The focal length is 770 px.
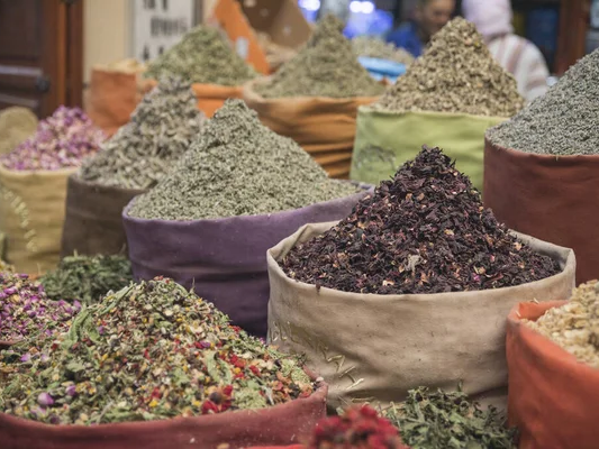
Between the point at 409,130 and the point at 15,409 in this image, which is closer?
the point at 15,409

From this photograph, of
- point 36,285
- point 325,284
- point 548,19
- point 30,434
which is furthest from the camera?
point 548,19

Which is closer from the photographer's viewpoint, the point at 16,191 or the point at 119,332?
the point at 119,332

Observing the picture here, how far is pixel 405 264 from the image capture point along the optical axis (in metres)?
1.35

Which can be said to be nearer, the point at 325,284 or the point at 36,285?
the point at 325,284

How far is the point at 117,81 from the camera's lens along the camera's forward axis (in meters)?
3.33

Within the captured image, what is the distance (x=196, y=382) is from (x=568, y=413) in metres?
0.56

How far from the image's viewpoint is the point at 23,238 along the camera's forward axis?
103 inches

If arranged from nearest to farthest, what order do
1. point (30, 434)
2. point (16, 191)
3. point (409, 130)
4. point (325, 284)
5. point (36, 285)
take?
point (30, 434)
point (325, 284)
point (36, 285)
point (409, 130)
point (16, 191)

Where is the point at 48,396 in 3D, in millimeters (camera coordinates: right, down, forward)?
(-397, 273, 1215)

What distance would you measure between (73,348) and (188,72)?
6.67 feet

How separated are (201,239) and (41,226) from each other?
112cm

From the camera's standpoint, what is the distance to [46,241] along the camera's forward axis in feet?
8.69

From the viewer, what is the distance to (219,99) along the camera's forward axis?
308 cm

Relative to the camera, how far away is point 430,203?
1.43m

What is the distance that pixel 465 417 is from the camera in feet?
4.28

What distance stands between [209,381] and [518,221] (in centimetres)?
82

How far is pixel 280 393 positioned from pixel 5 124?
2.79m

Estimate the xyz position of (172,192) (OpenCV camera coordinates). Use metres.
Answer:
(-0.31, -0.08, 1.88)

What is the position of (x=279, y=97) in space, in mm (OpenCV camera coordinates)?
(-69, -435, 2617)

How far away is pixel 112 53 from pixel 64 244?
2.59 meters

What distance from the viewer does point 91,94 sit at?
3.51 metres

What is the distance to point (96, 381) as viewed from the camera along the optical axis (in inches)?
48.2
